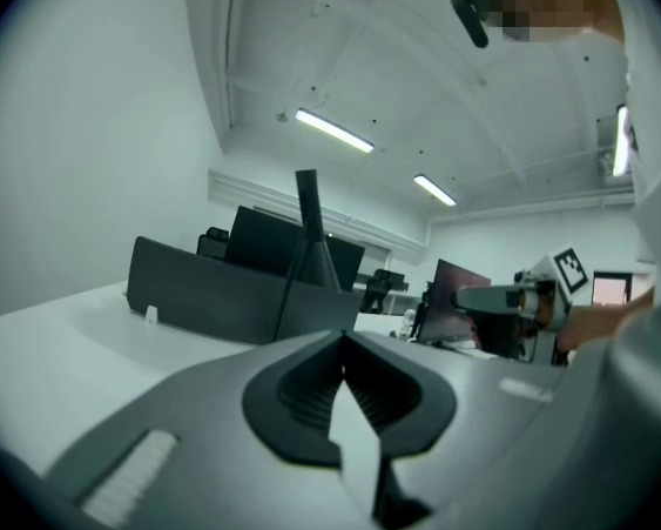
[request] From the viewpoint of this shot, is pixel [342, 193] under 2.4 meters away?
[reply] No.
[request] Would you say pixel [395, 189] lies more than 2 meters from where the camera is?
[reply] Yes.
[request] Compute the depth of pixel [385, 178] in camera coordinates. No need to be exact.
[reply] 3.8 meters.
[request] Which one is farther, camera-wise: pixel [396, 254] or pixel [446, 187]?
[reply] Pixel [396, 254].
[request] What's the range from the camera to pixel [402, 294]? No need to be exact.
[reply] 4.2 meters.
[request] How far is pixel [349, 148] from me, looking through this camera? No need to be exact.
[reply] 3.1 meters.
[request] How far apart, point to point, are pixel [342, 193] and pixel [395, 189]? No need to be exact.
[reply] 1.6 meters.
[request] Measure how far pixel [446, 187] and pixel [402, 294] are from each other. No need to be exact.
[reply] 2.8 meters.
